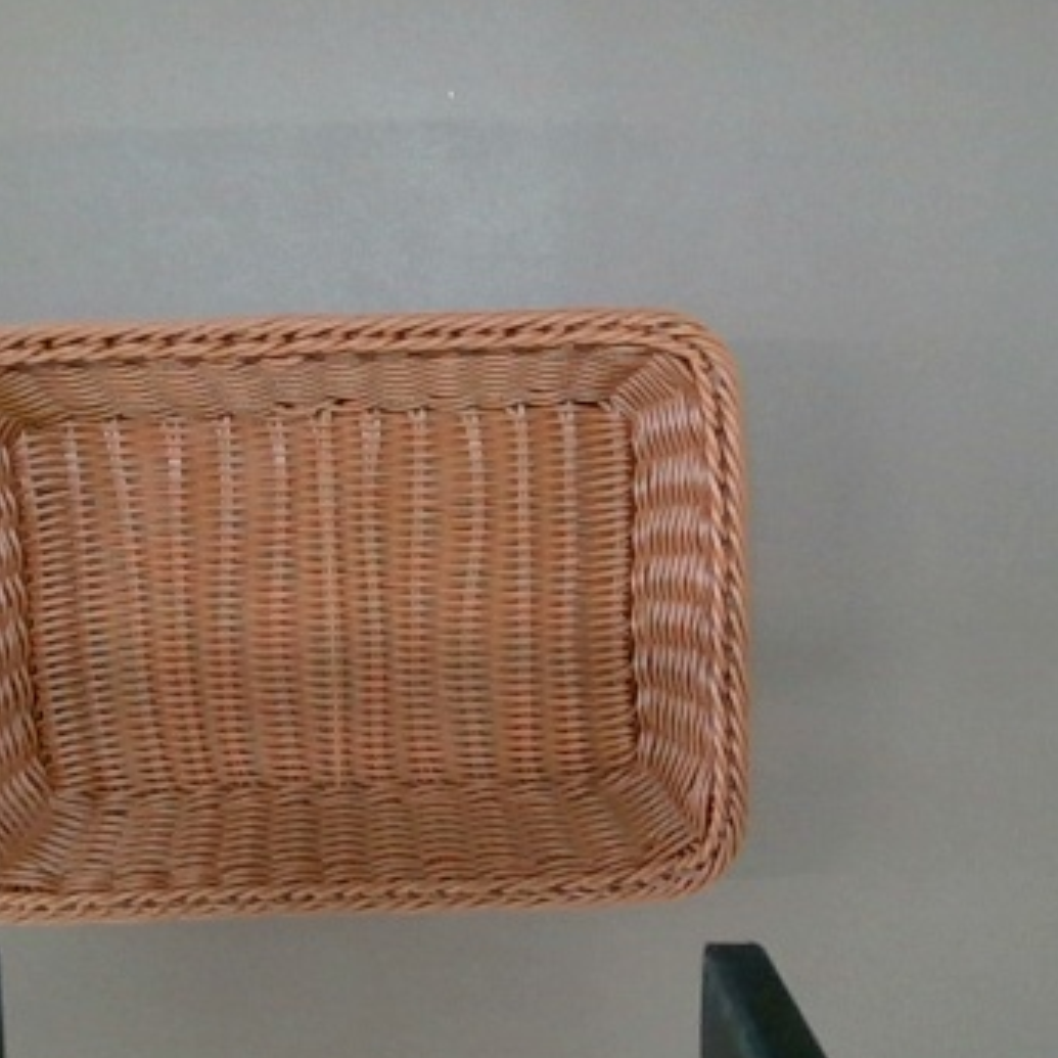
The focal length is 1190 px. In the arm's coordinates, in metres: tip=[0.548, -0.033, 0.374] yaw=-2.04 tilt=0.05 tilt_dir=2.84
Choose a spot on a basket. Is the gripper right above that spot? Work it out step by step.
Basket: pixel (292, 614)
Going straight down, the gripper lands at: (401, 551)
Error right in the image ≈ -0.050 m
Error up in the image ≈ -0.028 m
Image right, in the arm's axes = (cos(yaw), sin(yaw)) = (cos(-2.04), sin(-2.04)) = (-0.452, -0.892)
Image up, in the arm's axes = (-sin(yaw), cos(yaw)) = (0.892, -0.452)
Move = error right · image right + error up · image up = -0.050 · (-0.452, -0.892) + (-0.028) · (0.892, -0.452) = (-0.002, 0.057) m
New position = tip + move = (0.548, -0.033) + (-0.002, 0.057) = (0.546, 0.024) m
Length of the move = √((-0.002)² + 0.057²) = 0.057 m
Lined up (within 0.02 m)? 0.057 ≥ 0.02, so no
